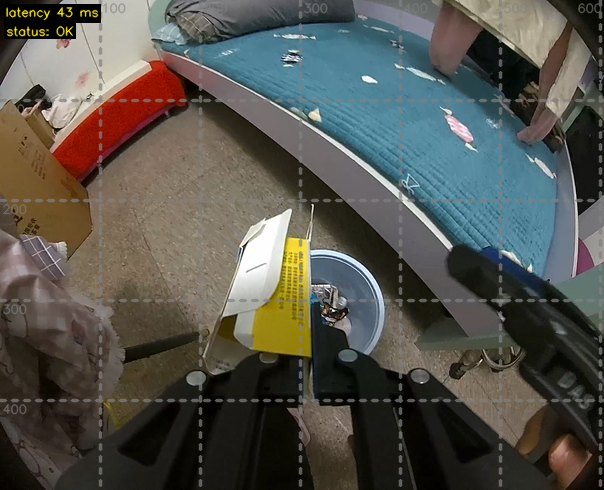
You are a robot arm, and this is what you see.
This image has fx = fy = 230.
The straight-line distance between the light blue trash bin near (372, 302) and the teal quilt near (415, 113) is 43 centimetres.
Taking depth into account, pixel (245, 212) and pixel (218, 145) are 40 centimetres apart.
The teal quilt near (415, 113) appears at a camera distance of 41 centimetres.
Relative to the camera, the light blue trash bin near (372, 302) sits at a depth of 46 centimetres.
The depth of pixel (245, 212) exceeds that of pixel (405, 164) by 46 centimetres.
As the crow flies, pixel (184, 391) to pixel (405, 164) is 40 centimetres.
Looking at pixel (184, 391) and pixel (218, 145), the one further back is pixel (218, 145).
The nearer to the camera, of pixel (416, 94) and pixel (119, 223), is pixel (416, 94).
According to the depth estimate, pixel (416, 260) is 42 centimetres from the camera.
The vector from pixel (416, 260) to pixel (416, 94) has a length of 43 centimetres.
